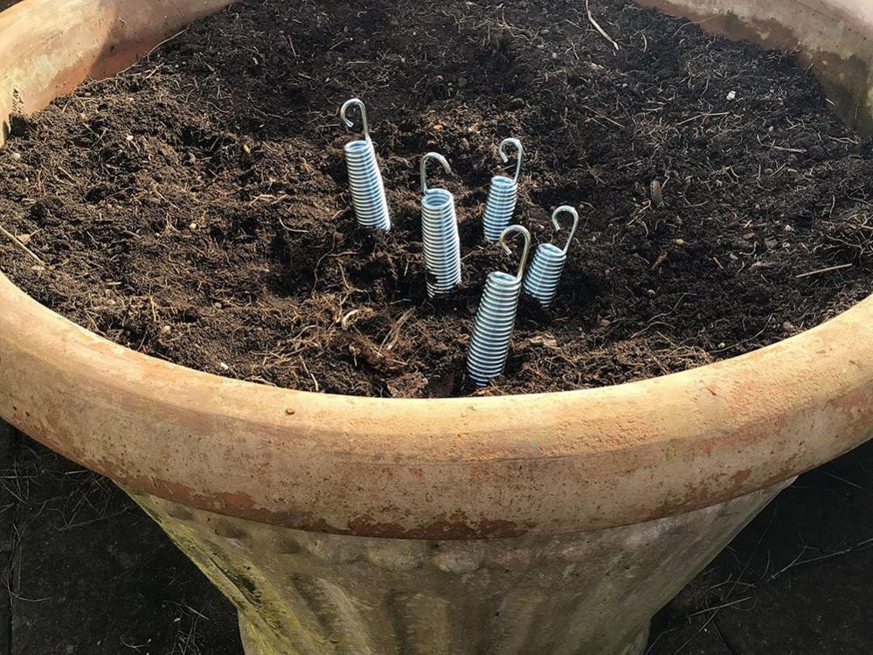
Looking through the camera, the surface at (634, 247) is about 81.3 centimetres away.
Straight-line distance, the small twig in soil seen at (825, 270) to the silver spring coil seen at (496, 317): 22.9 centimetres.
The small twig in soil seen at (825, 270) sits 74.9 centimetres from the camera.
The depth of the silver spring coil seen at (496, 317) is 69.9 centimetres.
